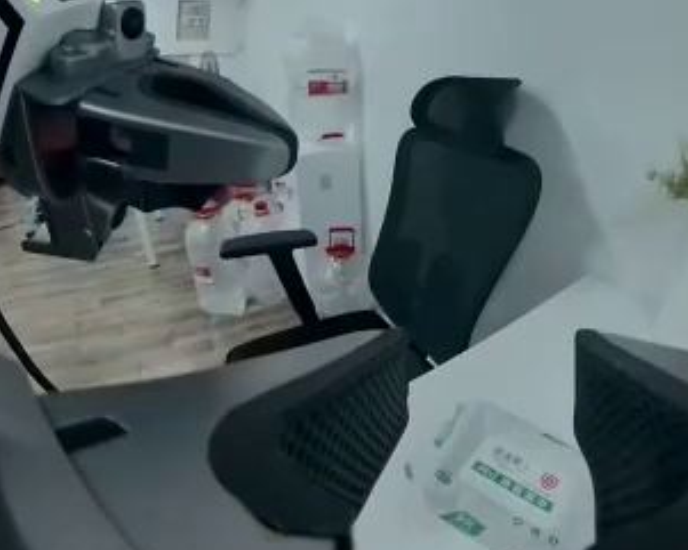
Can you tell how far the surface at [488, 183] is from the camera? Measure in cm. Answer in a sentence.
Looking through the camera, the surface at [488, 183] is about 62.1 cm away.

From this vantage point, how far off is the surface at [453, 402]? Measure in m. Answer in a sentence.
The surface at [453, 402] lies at roughly 0.424 m from the camera.

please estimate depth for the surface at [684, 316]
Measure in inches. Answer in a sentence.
The surface at [684, 316] lies at roughly 14.1 in from the camera.

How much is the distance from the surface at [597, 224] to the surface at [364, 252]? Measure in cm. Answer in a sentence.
The real-world distance between the surface at [597, 224] and the surface at [364, 252] is approximately 107.8 cm.

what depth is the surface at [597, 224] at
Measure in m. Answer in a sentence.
The estimated depth of the surface at [597, 224] from the camera is 0.535 m.

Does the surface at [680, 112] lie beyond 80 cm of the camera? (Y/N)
N

